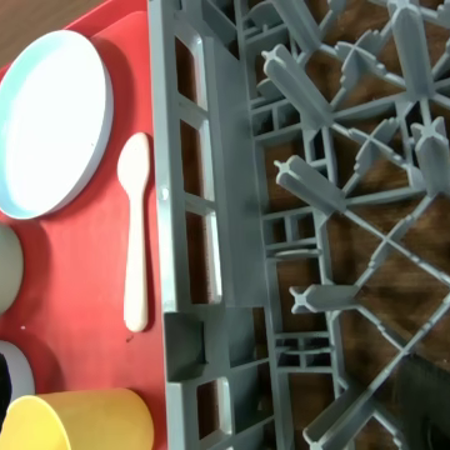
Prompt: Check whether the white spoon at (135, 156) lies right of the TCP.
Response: no

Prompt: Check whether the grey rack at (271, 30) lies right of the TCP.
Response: yes

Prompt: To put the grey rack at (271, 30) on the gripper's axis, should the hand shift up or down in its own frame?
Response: Up.

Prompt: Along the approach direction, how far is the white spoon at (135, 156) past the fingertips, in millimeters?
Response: 248 mm.

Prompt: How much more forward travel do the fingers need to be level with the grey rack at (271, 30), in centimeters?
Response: 22.2 cm.

